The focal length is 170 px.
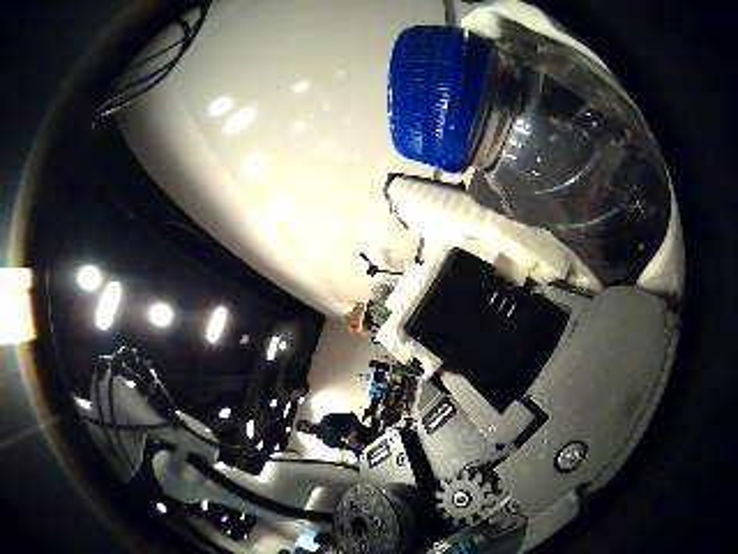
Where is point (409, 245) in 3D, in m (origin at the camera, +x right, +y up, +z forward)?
(0.315, 0.198, 1.241)

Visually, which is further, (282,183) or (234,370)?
(234,370)

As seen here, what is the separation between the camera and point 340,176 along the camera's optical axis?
2.792 ft

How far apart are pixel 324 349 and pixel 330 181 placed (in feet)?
20.952

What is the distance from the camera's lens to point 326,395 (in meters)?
5.223

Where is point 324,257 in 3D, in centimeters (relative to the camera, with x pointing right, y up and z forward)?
(-44.0, 16.6, 180.5)

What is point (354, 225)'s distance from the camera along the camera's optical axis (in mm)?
1209

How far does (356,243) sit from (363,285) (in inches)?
35.19

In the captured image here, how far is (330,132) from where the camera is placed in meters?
0.622

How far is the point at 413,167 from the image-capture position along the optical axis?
677 mm

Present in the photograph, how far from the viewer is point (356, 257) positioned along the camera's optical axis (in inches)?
64.06

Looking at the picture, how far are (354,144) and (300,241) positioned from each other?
1152 millimetres

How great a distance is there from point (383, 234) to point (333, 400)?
6175 mm

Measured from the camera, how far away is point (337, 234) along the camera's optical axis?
1365 millimetres

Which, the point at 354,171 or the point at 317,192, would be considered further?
the point at 317,192

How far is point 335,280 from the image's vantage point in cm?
231.5

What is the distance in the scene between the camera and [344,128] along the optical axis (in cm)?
58.9

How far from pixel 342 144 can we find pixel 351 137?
0.062 meters

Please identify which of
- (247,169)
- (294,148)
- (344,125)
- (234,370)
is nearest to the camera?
(344,125)

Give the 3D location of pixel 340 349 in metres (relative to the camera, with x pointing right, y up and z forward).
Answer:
(-0.936, -2.782, 6.012)

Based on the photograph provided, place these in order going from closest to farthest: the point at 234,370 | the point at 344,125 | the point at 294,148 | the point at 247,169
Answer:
1. the point at 344,125
2. the point at 294,148
3. the point at 247,169
4. the point at 234,370

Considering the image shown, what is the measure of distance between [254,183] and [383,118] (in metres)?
1.006

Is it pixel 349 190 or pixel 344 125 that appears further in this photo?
pixel 349 190
